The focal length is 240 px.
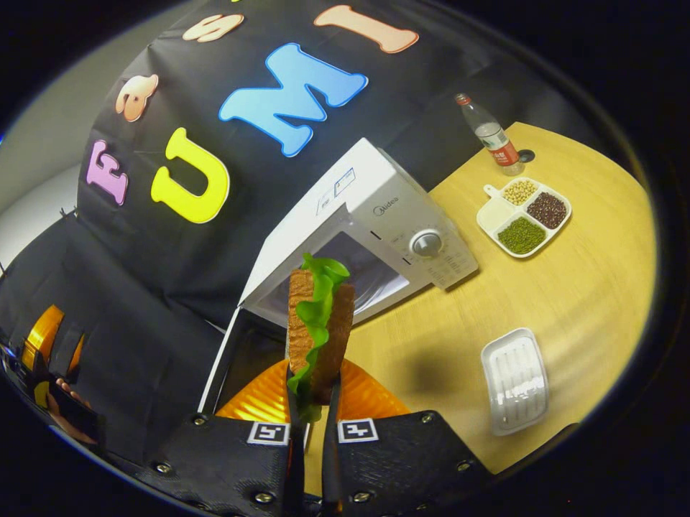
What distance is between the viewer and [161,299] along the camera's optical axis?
2.486 ft

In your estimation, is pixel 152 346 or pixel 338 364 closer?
pixel 338 364

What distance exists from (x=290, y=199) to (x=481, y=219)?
0.49 meters

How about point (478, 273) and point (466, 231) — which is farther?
point (466, 231)

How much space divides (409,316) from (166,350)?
1.08 meters

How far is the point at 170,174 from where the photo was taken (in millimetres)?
506

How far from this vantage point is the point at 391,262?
0.35 meters

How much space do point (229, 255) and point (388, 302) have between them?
566mm

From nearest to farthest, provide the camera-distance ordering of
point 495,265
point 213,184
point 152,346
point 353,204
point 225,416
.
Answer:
point 225,416, point 353,204, point 495,265, point 213,184, point 152,346

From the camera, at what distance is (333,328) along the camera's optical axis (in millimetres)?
110

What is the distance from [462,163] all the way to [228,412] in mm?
705

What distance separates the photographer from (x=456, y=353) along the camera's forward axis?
288 mm

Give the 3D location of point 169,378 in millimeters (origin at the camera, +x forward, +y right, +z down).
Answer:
(754, -866, 705)

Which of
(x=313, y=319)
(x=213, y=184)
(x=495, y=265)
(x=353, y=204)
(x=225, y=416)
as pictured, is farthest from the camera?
(x=213, y=184)

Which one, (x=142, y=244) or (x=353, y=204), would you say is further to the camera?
(x=142, y=244)

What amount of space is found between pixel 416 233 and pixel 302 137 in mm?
430

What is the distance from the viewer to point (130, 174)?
1.548ft

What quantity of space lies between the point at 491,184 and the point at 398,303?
1.187 feet

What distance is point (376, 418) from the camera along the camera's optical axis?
0.213ft

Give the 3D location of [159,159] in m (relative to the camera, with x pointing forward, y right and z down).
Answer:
(0.469, -0.552, -0.363)

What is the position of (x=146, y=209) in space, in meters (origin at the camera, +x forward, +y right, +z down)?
(0.568, -0.689, -0.210)

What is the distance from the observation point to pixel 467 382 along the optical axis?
0.792 ft

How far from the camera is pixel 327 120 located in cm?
47.8
